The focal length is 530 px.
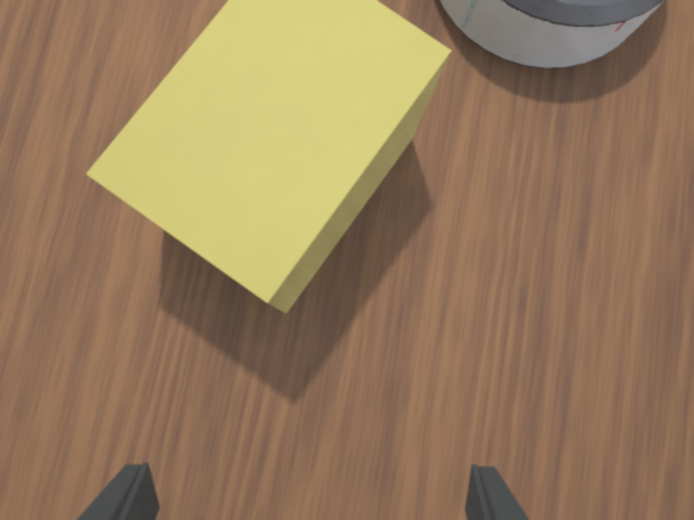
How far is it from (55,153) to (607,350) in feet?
0.666

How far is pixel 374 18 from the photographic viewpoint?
0.131m

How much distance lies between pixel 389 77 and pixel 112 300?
117 millimetres

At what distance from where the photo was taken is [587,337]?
18.2 cm

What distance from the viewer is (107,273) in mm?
178

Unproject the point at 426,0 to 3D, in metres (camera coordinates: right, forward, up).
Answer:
(0.030, 0.197, 0.097)

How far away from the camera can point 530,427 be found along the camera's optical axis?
6.95 inches

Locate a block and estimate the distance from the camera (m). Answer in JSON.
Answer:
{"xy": [275, 134], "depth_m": 0.125}

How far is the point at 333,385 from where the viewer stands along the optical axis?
17.6 cm

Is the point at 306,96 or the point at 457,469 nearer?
the point at 306,96

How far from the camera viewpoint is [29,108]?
185 millimetres

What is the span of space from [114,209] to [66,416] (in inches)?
2.75

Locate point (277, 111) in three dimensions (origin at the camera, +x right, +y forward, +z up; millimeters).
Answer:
(-17, 126, 36)

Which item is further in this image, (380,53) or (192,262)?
(192,262)

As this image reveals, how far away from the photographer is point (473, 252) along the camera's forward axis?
7.25 inches

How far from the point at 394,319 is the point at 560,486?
7.8cm

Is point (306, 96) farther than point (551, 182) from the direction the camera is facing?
No

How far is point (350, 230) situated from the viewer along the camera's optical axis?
18.4cm
